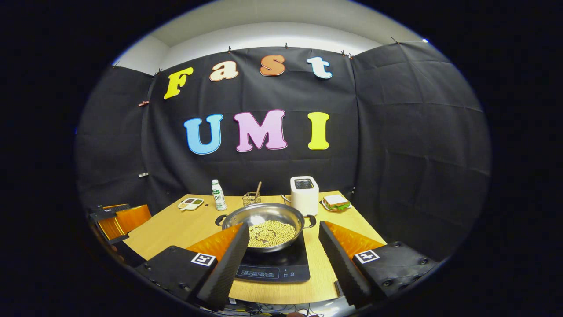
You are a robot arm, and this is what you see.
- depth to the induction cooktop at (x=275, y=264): 32.2 centimetres.
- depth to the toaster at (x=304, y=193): 62.5 centimetres.
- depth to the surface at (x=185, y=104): 86.7 centimetres.
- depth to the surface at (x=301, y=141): 107.3 centimetres.
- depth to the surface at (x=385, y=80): 74.1 centimetres.
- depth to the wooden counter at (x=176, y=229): 48.9 centimetres.
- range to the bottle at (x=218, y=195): 73.4 centimetres.
